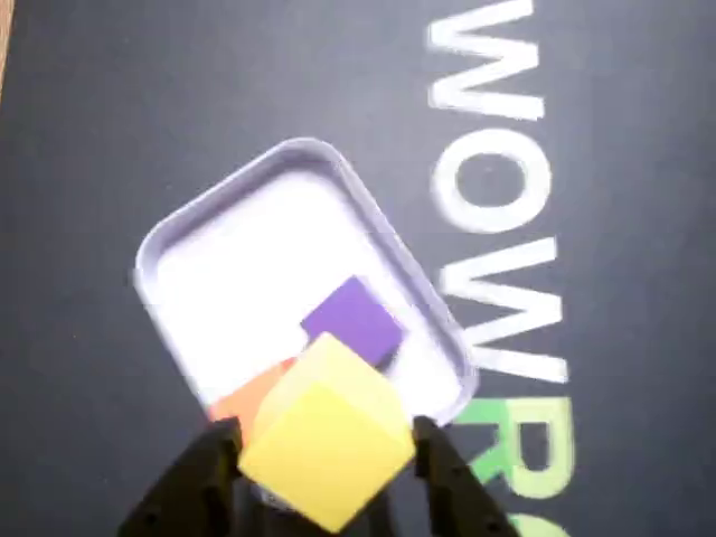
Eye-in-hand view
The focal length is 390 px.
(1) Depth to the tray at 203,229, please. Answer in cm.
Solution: about 16.8 cm
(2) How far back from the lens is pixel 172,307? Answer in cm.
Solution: about 16.2 cm
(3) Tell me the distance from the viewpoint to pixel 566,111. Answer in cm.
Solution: about 16.9 cm
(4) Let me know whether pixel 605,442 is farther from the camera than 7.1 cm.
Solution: yes
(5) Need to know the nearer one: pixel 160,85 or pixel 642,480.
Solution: pixel 642,480
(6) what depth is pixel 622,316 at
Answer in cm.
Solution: about 15.6 cm
